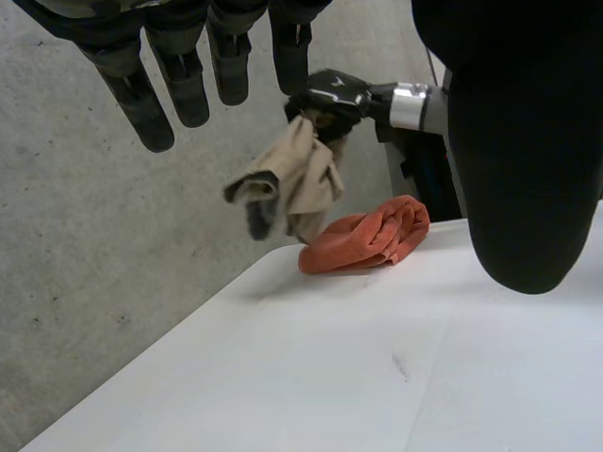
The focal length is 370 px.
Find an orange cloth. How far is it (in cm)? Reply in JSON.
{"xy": [363, 240], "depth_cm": 61.6}
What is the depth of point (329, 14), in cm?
139.5
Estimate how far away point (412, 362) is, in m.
0.403
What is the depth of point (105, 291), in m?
0.659
